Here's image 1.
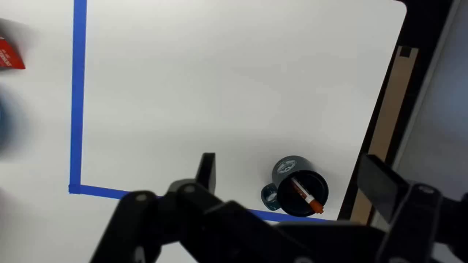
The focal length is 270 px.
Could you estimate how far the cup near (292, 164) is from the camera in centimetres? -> 55.5
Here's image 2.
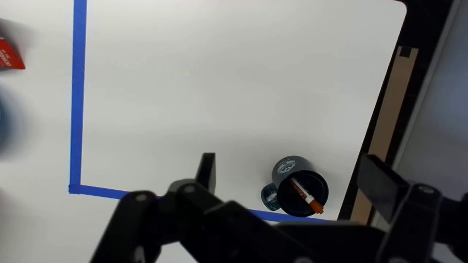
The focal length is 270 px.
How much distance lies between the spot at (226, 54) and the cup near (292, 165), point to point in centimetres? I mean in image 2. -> 26.3
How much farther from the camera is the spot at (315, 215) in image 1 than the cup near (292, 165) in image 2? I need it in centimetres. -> 10.2
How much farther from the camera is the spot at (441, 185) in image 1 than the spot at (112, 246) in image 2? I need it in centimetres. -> 106.8
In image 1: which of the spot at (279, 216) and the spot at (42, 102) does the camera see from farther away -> spot at (279, 216)
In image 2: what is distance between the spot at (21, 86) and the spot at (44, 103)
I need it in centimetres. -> 5.3
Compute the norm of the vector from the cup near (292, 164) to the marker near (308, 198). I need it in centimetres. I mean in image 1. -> 7.5
